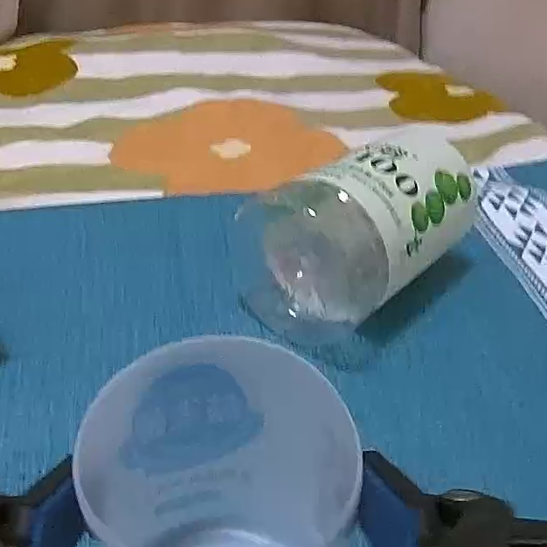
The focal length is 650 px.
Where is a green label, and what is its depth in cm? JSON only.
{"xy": [421, 201], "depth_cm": 24.8}
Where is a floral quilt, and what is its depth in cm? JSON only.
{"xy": [62, 106], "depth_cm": 85.8}
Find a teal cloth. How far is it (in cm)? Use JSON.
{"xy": [81, 272], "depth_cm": 29.2}
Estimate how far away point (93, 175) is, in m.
0.73
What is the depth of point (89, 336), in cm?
25.9
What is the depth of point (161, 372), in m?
0.14
